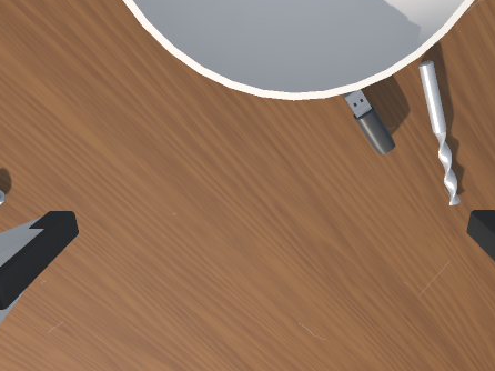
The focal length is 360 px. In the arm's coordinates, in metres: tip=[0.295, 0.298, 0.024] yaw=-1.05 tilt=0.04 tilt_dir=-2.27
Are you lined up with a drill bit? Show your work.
Drill bit: pixel (438, 126)
Where the gripper would land: (270, 127)
Gap right in the image: about 0.084 m
Gap up in the image: about 0.002 m
Image right, in the arm's axes = (cos(yaw), sin(yaw)) = (cos(-1.05), sin(-1.05)) = (0.498, -0.867)
Image up, in the arm's axes = (-sin(yaw), cos(yaw)) = (0.867, 0.498)
Move = gap right * image right + gap up * image up = 0.084 * (0.498, -0.867) + 0.002 * (0.867, 0.498) = (0.044, -0.072) m
Goal = tip + move = (0.295, 0.298) + (0.044, -0.072) = (0.339, 0.226) m
Length of the move = sqrt(0.044^2 + (-0.072)^2) = 0.084 m
Lined up (within 0.02 m)? 0.084 >= 0.02, so no
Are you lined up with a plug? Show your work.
Plug: pixel (370, 122)
Where the gripper would land: (270, 127)
Gap right in the image: about 0.047 m
Gap up in the image: about 0.006 m
Image right, in the arm's axes = (cos(yaw), sin(yaw)) = (cos(-1.05), sin(-1.05)) = (0.498, -0.867)
Image up, in the arm's axes = (-sin(yaw), cos(yaw)) = (0.867, 0.498)
Move = gap right * image right + gap up * image up = 0.047 * (0.498, -0.867) + 0.006 * (0.867, 0.498) = (0.029, -0.038) m
Goal = tip + move = (0.295, 0.298) + (0.029, -0.038) = (0.324, 0.260) m
Length of the move = sqrt(0.029^2 + (-0.038)^2) = 0.048 m
Lined up (within 0.02 m)? 0.048 >= 0.02, so no
